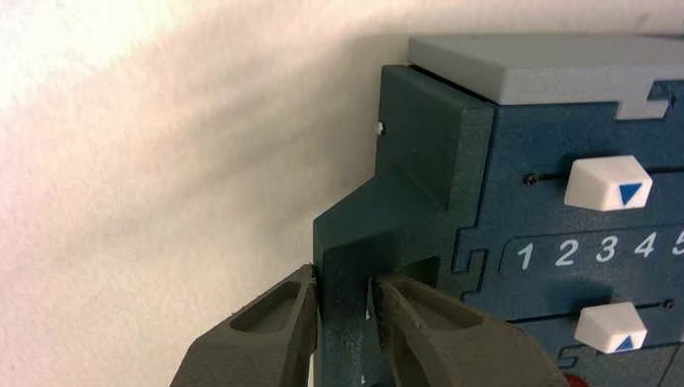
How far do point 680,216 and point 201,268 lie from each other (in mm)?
199

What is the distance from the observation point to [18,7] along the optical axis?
15.4 centimetres

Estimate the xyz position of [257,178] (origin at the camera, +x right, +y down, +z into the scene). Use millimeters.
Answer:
(-40, -7, 203)

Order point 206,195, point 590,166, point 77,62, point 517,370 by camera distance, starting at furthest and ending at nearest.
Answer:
point 206,195, point 77,62, point 590,166, point 517,370

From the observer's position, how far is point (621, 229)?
0.14 meters

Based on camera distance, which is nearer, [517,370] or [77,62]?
[517,370]

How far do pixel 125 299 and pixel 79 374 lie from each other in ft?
0.19

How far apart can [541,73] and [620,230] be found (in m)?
0.06

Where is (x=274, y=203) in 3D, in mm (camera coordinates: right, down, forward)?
(-33, 5, 211)

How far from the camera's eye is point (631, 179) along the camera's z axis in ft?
0.40

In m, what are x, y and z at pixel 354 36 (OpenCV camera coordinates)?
(0.005, -0.068, 0.186)

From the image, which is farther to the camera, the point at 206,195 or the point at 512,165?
the point at 206,195

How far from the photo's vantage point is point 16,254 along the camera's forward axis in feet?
0.63

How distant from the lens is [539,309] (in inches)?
5.88

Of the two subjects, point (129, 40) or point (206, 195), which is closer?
point (129, 40)

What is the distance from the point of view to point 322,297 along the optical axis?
4.90 inches

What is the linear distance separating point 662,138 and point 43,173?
232mm

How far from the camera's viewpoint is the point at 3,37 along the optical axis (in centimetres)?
15.7

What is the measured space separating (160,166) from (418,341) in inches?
5.76

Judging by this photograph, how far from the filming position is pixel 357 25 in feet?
0.61

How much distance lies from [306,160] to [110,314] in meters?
0.13

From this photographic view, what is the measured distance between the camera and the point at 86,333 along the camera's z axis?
218 millimetres

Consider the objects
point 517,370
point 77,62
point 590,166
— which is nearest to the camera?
point 517,370
